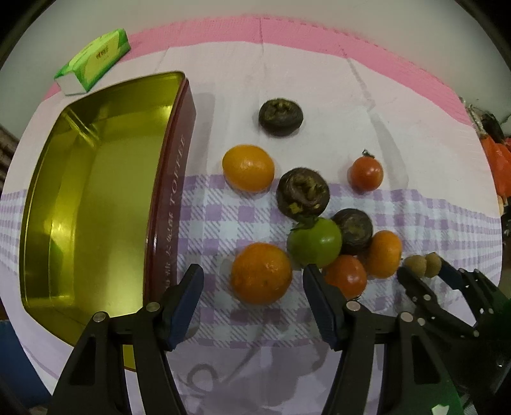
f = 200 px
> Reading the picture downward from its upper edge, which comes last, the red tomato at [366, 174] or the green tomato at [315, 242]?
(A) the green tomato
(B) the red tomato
A
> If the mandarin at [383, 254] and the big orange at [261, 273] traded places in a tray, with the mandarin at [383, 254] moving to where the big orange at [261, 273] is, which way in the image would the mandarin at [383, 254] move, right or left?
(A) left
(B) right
A
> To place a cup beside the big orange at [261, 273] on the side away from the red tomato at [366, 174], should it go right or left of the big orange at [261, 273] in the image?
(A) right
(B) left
B
